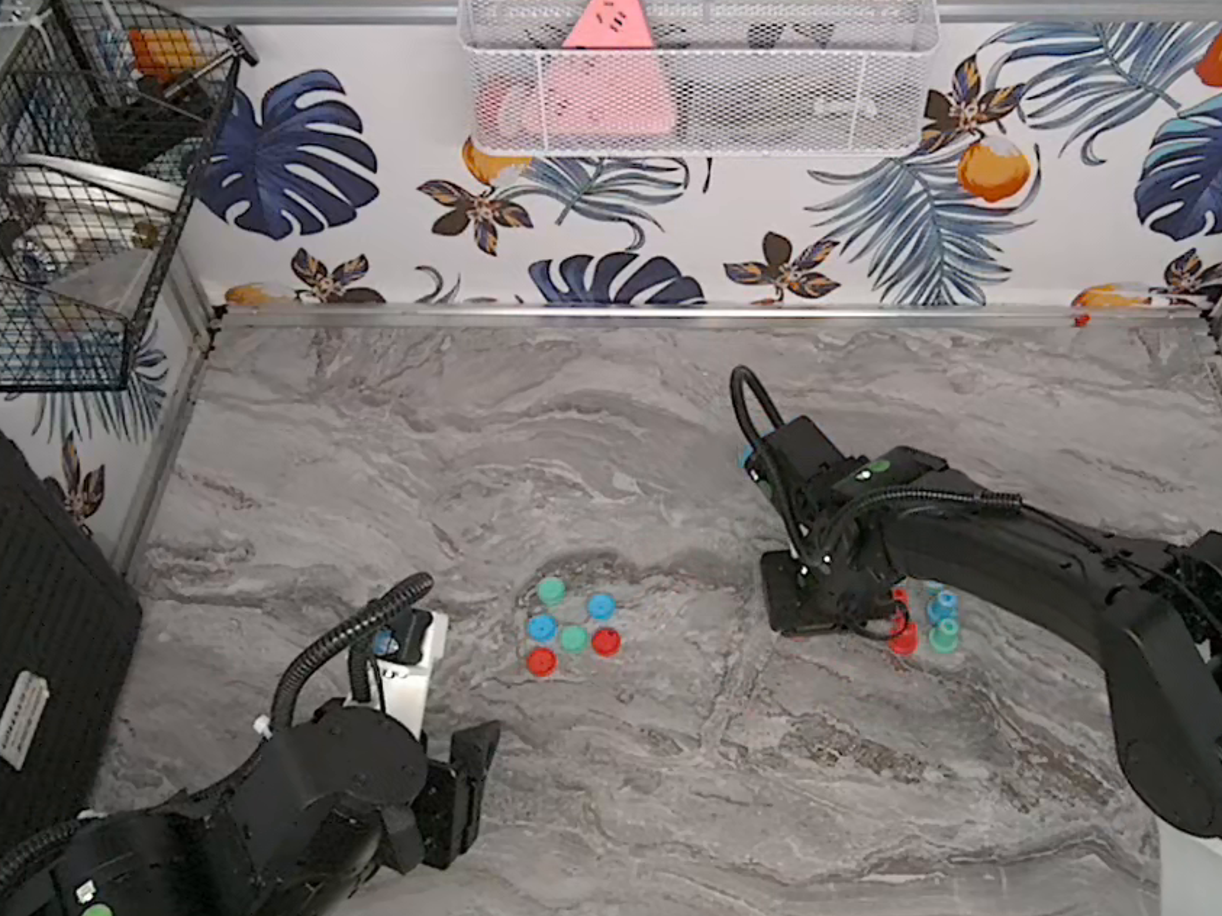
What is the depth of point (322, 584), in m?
1.017
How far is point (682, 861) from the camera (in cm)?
86.4
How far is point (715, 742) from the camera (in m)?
0.925
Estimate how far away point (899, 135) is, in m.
0.931
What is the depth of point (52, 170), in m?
0.793
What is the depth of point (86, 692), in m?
0.881
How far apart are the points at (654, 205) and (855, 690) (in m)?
0.550
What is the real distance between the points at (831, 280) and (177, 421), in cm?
75.8
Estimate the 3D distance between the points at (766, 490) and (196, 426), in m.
0.670
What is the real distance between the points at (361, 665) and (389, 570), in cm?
47.8
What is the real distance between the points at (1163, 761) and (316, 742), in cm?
40.4
